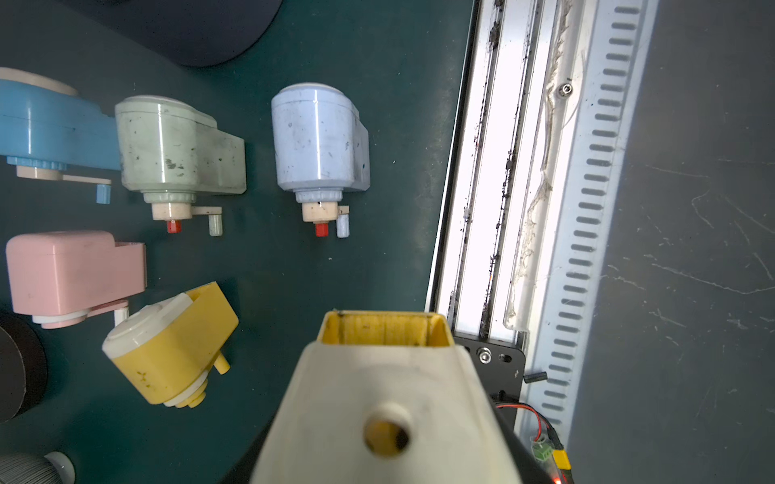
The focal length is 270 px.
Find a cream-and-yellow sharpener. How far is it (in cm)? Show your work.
Location: (165, 343)
Edges: (151, 304), (206, 385)
Span in the image = √((206 - 151)² + (385 - 304)²) = 98 px
Actual span ≈ 7.6 cm
Depth = focal length × actual span / span in the image = 270 × 7.6 / 98 = 20.9 cm
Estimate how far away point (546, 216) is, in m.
0.229
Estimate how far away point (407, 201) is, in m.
0.249
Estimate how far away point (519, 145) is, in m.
0.230
